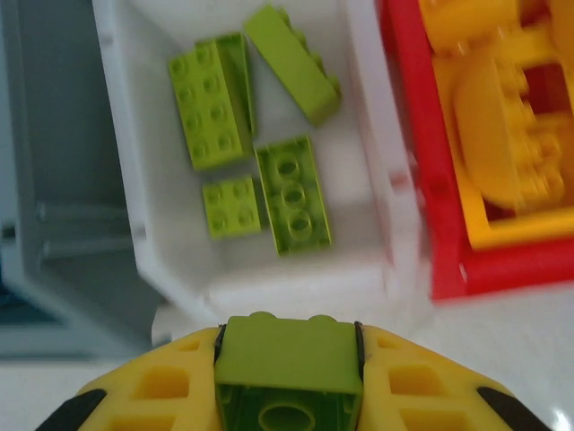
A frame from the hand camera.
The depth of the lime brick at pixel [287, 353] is 7.3 cm.
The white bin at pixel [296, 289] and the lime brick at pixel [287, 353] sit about 10.4 cm from each other.
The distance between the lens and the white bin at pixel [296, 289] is 17.7 cm.
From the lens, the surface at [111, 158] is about 17.1 cm away.
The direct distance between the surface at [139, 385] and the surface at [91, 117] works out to 14.1 cm.
